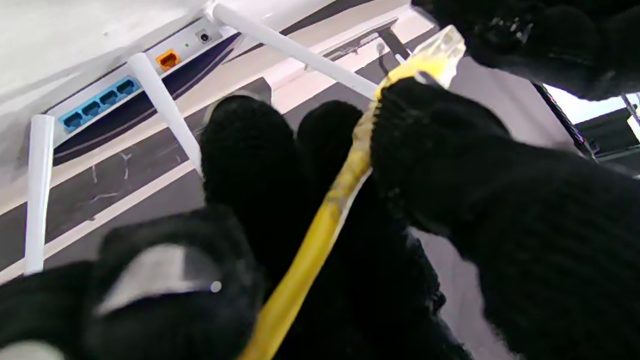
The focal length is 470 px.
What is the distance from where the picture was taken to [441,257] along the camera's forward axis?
2.439ft

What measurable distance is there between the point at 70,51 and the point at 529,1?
263mm

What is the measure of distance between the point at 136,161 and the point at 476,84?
68.6 cm

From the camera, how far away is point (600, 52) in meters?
0.119

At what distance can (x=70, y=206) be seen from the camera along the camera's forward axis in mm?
525

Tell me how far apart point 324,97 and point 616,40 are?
630 millimetres

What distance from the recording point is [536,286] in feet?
0.178

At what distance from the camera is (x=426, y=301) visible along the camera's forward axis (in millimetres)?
110

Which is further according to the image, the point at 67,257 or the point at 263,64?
the point at 263,64

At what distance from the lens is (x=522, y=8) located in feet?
0.406

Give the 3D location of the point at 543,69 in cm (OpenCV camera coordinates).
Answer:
(6.3, -3.1, 12.7)

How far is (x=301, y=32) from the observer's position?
0.732 metres

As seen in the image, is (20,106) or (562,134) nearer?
(20,106)

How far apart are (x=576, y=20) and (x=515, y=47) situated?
1.7cm

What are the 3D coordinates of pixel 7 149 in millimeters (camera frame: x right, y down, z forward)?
(-239, -24, 370)

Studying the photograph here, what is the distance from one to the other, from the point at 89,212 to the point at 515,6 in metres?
0.519

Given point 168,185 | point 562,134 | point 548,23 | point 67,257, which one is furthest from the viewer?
point 562,134

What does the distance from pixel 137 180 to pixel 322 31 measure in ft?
1.247

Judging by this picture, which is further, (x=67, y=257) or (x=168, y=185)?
(x=168, y=185)

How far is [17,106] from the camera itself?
309mm

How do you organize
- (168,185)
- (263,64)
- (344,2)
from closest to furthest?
(168,185) < (263,64) < (344,2)

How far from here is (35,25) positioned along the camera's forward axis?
234mm

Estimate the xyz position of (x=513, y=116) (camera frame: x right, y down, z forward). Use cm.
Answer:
(41.4, -13.6, 97.7)
